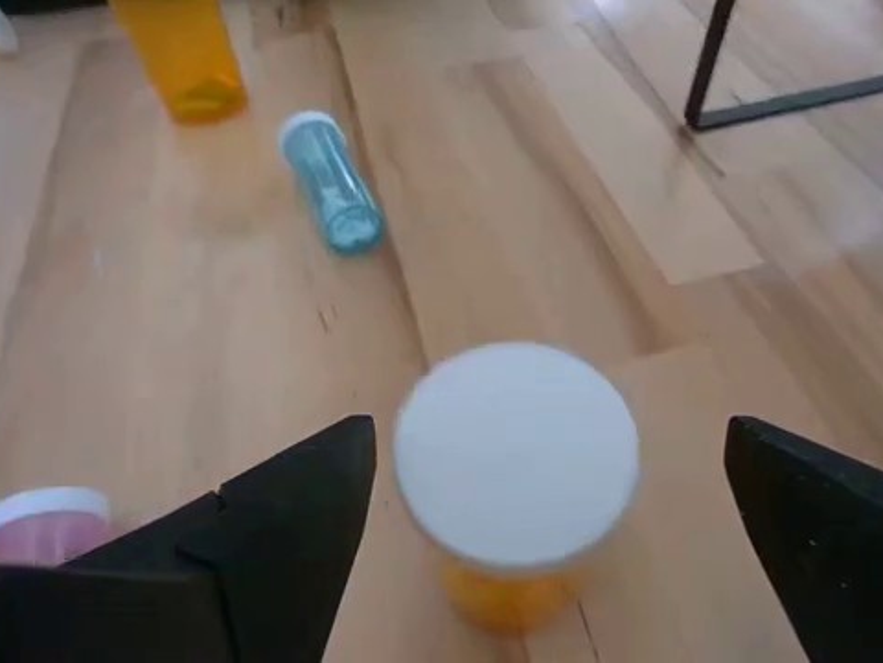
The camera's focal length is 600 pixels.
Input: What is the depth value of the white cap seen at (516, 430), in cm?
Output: 10.7 cm
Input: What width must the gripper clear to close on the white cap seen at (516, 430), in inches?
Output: 1.7 in
